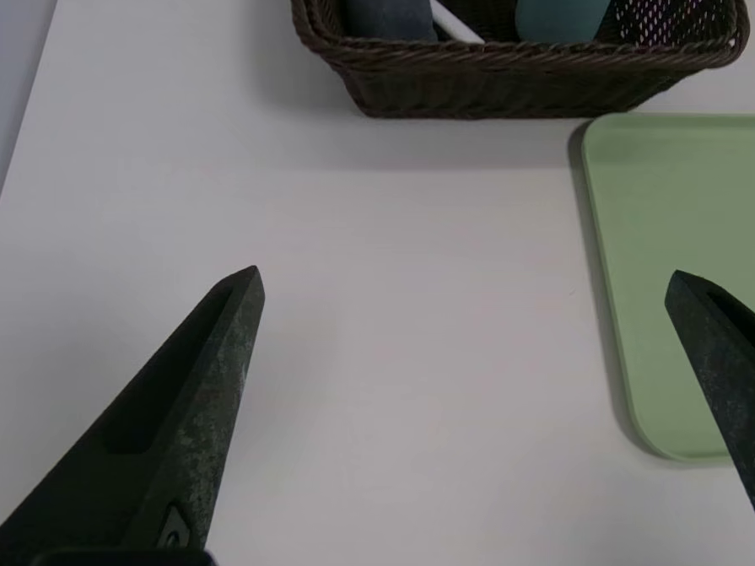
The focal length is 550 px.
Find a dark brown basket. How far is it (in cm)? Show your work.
Location: (478, 88)
Endpoints: (321, 56), (737, 56)
Size in the image = 737 − 321 = 416 px
Actual size ≈ 26.4 cm
Distance from the camera = focal length × actual size ÷ size in the image = 550 × 26.4 ÷ 416 = 34.9 cm
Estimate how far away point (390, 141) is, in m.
0.422
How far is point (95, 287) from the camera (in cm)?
36.0
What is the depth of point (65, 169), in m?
0.394
